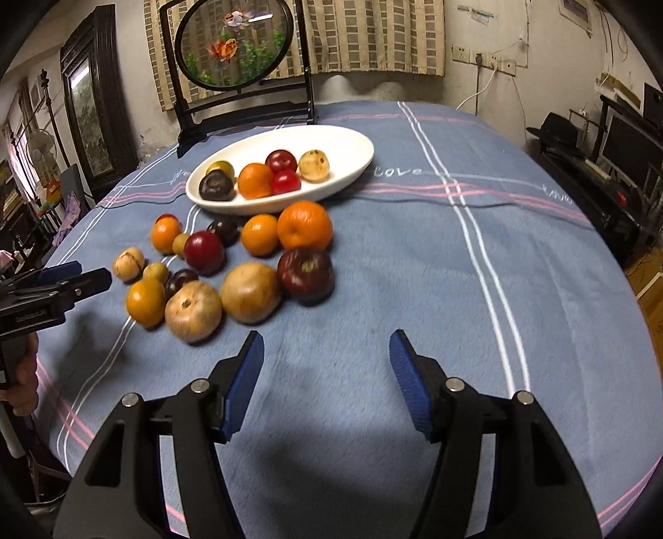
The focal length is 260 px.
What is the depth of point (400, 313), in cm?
16.6
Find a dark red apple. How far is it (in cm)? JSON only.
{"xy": [305, 272], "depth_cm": 17.2}
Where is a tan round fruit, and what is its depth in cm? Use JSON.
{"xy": [249, 290], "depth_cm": 16.0}
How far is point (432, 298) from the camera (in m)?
0.172
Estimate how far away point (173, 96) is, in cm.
96.0
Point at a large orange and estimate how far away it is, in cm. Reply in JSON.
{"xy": [305, 223], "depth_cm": 19.3}
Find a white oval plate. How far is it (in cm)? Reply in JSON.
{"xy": [348, 150], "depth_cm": 33.9}
